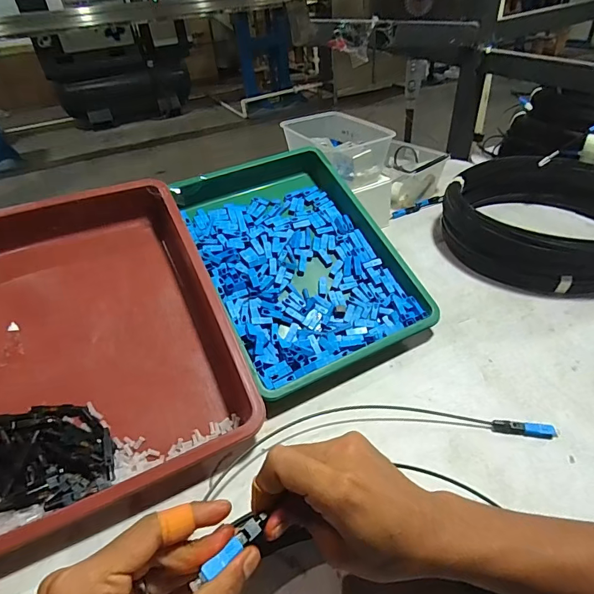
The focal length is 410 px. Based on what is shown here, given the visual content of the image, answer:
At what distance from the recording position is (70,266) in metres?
0.495

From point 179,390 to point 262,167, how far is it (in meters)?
0.347

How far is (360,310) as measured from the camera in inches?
19.93

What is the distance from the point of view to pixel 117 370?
1.438 ft

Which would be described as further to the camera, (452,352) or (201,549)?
(452,352)

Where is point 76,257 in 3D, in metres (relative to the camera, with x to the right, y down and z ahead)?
(-0.269, -0.048, 0.501)

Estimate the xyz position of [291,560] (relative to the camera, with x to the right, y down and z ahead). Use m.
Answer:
(-0.005, 0.204, 0.319)

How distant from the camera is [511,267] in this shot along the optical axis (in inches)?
21.50

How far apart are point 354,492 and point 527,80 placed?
0.893 meters

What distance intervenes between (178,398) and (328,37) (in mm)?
644

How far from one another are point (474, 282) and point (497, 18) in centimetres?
56.1

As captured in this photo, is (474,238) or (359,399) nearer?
(359,399)

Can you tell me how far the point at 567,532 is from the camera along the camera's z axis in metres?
0.258

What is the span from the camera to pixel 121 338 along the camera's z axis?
0.458 m

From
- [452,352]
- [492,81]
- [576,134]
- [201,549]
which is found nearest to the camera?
[201,549]

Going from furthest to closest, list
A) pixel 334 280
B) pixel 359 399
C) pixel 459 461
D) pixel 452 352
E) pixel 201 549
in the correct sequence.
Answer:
pixel 334 280 → pixel 452 352 → pixel 359 399 → pixel 459 461 → pixel 201 549

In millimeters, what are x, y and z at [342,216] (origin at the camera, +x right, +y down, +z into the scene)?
(63, -112, 573)

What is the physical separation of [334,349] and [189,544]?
0.868 feet

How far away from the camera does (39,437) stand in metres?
0.386

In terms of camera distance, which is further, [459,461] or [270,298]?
[270,298]

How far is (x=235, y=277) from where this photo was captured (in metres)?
0.497

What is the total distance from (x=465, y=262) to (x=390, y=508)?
443mm

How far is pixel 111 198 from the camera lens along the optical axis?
509 millimetres
